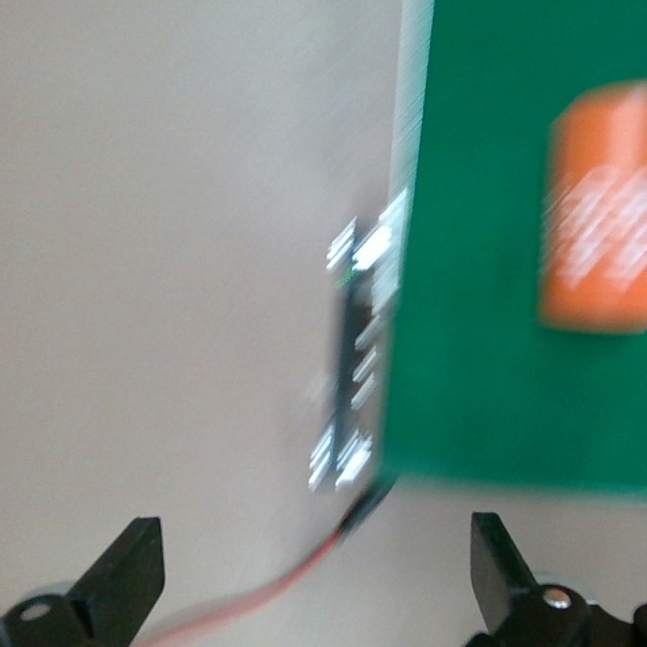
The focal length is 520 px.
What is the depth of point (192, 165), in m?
0.294
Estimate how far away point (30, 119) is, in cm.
29.4
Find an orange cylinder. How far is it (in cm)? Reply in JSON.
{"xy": [626, 138], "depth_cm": 20.4}
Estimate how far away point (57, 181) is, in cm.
29.8
